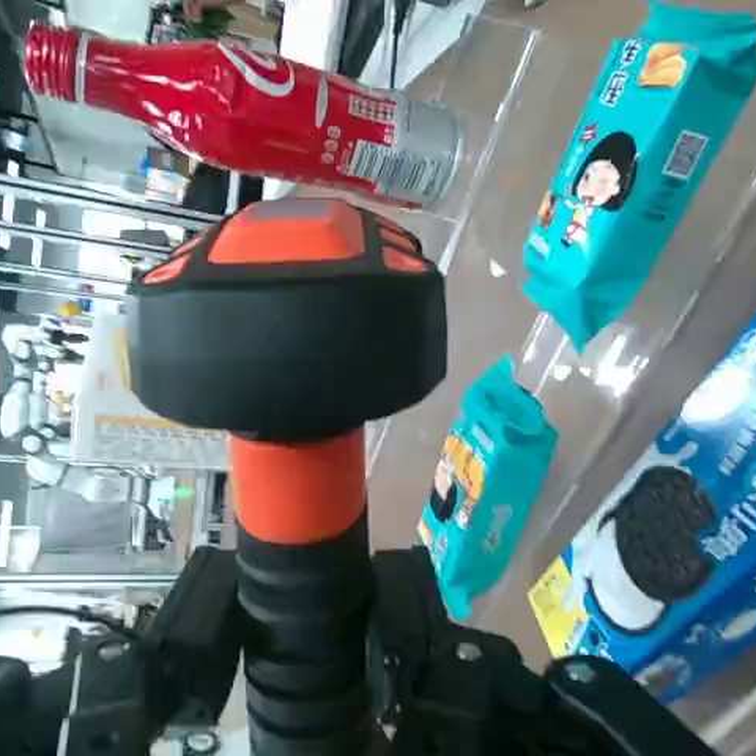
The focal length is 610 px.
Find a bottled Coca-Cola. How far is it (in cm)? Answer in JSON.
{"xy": [238, 107], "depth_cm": 25.1}
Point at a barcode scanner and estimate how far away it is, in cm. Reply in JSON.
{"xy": [292, 410], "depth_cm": 8.9}
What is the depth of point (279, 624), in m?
0.114
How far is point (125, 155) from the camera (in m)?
5.395
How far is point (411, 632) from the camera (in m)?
0.110
